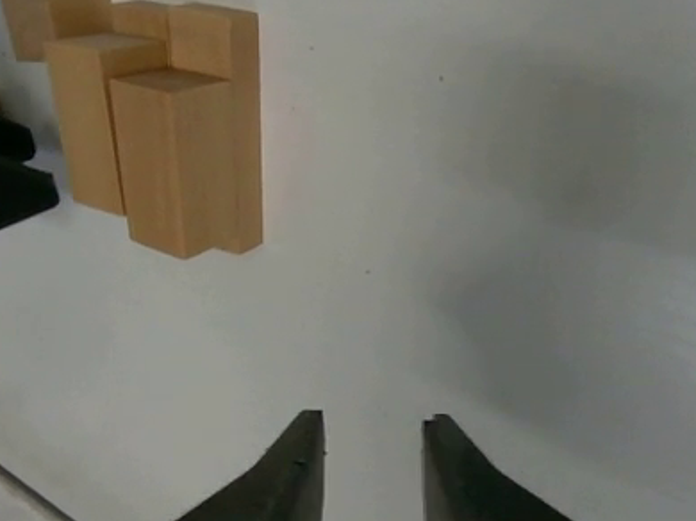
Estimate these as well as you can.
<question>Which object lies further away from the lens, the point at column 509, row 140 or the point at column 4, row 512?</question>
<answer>Farther: the point at column 4, row 512</answer>
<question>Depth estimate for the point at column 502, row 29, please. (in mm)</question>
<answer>Looks like 175mm.</answer>
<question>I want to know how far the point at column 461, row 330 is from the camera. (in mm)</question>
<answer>It's 212mm away.</answer>
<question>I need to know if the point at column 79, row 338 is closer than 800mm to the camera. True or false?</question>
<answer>true</answer>
